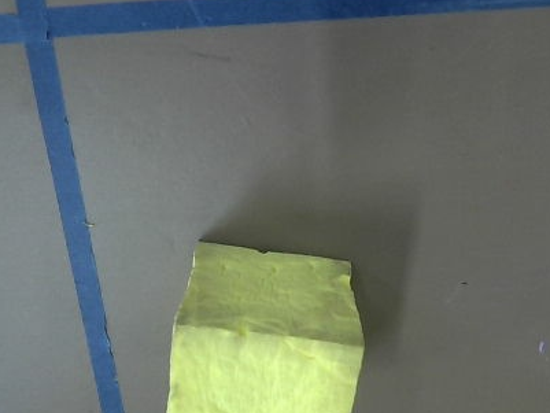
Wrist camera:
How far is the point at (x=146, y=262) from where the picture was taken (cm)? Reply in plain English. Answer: Around 24.6 cm.
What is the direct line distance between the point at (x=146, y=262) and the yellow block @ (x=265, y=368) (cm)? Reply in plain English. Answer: Roughly 7.2 cm in a straight line.
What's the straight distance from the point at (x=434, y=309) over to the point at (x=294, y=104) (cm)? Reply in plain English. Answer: Best guess: 10.0 cm.
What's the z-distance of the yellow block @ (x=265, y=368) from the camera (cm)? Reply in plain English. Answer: The camera is 20.0 cm from the yellow block @ (x=265, y=368).
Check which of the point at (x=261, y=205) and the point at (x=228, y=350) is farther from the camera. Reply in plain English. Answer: The point at (x=261, y=205) is farther.
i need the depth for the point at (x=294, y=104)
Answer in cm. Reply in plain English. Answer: Maybe 21.9 cm.
